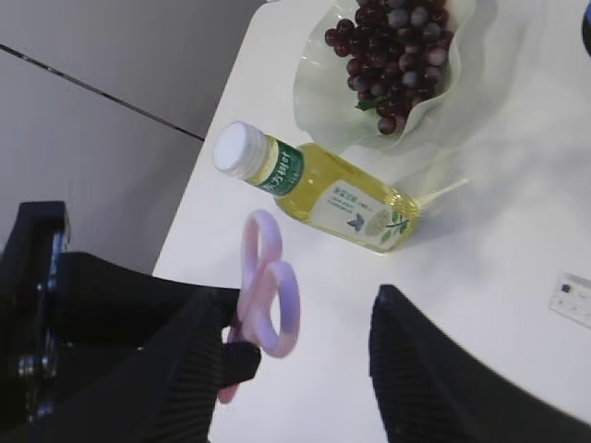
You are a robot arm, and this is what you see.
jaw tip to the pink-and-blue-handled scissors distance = 4.1 centimetres
